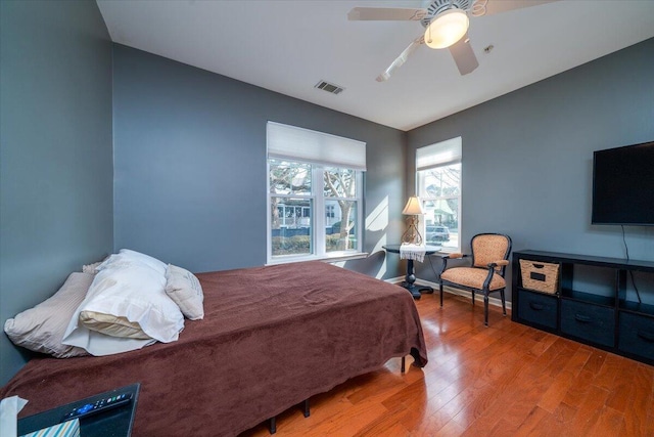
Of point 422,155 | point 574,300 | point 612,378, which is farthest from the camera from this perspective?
point 422,155

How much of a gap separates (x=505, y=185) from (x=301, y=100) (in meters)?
2.93

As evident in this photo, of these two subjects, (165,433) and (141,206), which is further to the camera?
(141,206)

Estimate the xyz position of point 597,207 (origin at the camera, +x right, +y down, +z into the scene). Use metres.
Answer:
(2.63, -0.11, 2.29)

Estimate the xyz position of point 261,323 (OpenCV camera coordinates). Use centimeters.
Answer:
(-37, 58, 131)

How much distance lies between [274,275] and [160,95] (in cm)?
211

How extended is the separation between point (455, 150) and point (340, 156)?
177 cm

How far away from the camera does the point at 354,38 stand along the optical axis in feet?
6.82

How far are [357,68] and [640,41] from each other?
2530 mm

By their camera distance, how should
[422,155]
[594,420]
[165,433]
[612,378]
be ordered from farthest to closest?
[422,155] > [612,378] > [594,420] > [165,433]

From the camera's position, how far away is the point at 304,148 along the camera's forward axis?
319cm

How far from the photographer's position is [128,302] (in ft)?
3.36

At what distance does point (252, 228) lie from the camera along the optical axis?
2.84 meters

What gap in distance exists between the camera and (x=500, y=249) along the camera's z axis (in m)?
3.00

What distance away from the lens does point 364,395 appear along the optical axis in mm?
1639

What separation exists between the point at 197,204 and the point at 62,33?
4.89 ft

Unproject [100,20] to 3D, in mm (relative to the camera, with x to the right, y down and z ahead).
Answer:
(-1779, -1550, 1849)

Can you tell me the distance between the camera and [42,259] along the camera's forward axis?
3.69 feet

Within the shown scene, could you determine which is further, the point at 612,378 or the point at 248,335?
the point at 612,378

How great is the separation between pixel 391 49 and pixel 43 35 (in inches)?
93.6

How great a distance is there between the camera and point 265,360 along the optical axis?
1271mm

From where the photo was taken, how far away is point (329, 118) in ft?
11.3
